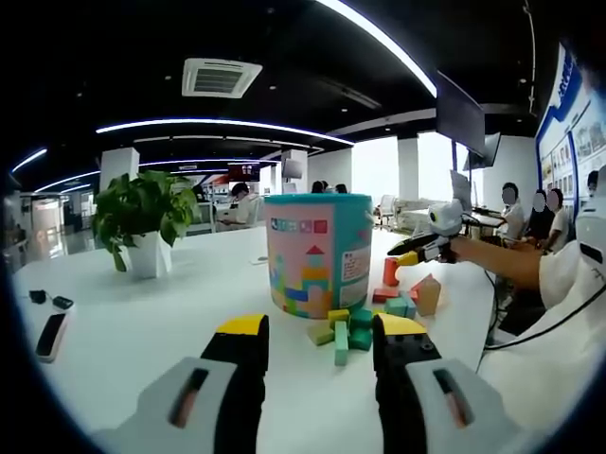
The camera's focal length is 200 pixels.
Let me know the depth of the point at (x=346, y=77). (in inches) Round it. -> 99 inches from the camera.
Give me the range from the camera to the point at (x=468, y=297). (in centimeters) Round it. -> Estimated at 32 centimeters.
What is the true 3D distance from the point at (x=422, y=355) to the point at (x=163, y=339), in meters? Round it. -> They're about 0.34 meters apart.
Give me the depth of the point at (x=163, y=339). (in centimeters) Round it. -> That's 21 centimeters.
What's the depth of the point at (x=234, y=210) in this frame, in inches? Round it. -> Looks like 120 inches.
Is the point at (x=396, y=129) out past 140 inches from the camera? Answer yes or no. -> Yes
